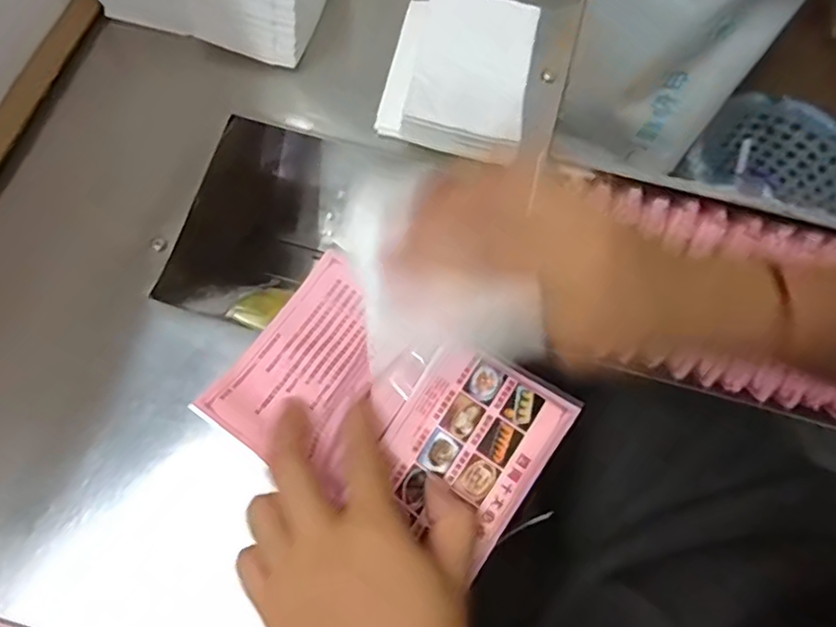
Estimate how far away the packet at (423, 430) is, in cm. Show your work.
Endpoints: (256, 337), (523, 502)
True size ~ 16.0 cm
Apparent size = sqrt((523 - 256)**2 + (502 - 337)**2) = 314 px
Focal length ~ 610 px
Distance = focal length * true size / apparent size = 610 * 16.0 / 314 = 31.1 cm
